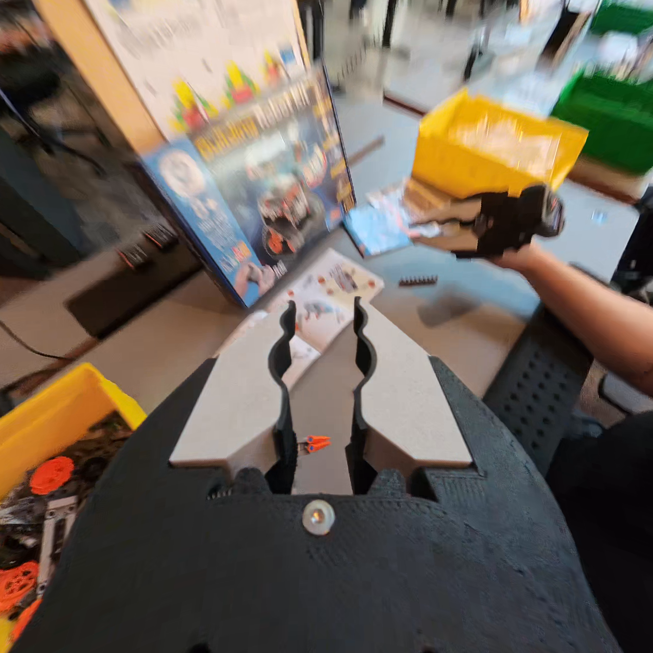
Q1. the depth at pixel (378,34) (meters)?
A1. 2.989 meters.

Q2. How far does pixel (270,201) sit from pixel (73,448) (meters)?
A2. Roughly 0.423 meters in a straight line.

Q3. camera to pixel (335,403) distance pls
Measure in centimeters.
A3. It's 39.8 centimeters away.

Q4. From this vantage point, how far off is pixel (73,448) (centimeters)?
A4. About 34.8 centimeters.

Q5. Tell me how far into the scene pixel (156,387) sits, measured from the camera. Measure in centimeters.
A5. About 40.2 centimeters.

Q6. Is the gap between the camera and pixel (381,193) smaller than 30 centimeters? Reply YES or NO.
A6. NO

